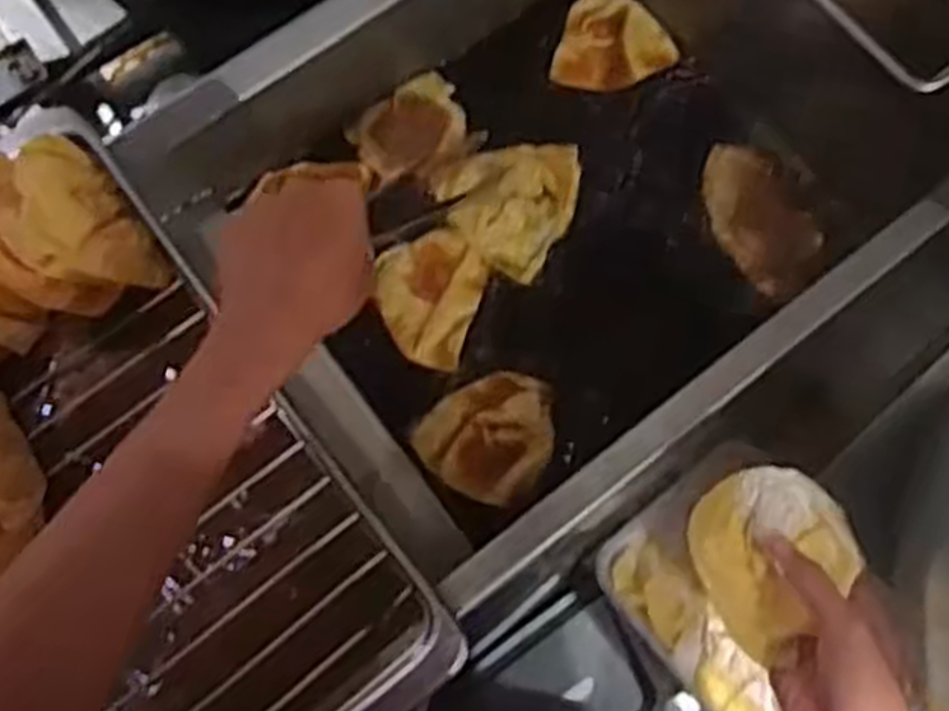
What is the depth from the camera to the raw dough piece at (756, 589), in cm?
57.7
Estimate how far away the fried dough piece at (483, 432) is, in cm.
75.7
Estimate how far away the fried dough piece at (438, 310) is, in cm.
79.2
